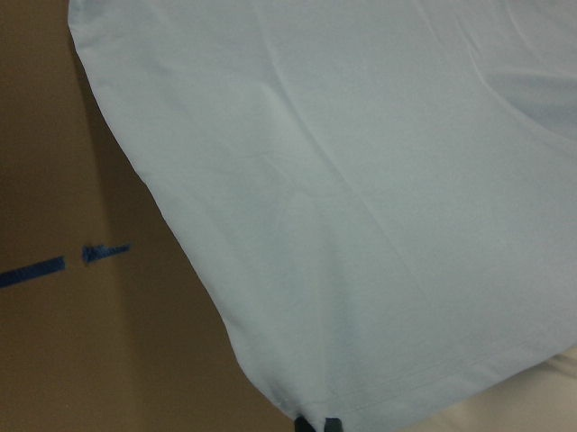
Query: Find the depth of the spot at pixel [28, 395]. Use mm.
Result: It's about 307 millimeters away.
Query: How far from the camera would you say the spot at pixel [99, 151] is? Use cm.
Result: The depth is 31.5 centimeters.
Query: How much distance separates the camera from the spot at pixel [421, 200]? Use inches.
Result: 13.2 inches.
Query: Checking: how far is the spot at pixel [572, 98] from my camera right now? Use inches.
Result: I'd say 15.0 inches.
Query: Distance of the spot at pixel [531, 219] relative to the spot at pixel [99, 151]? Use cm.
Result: Approximately 34.9 centimeters.
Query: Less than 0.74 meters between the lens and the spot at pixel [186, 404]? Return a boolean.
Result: true
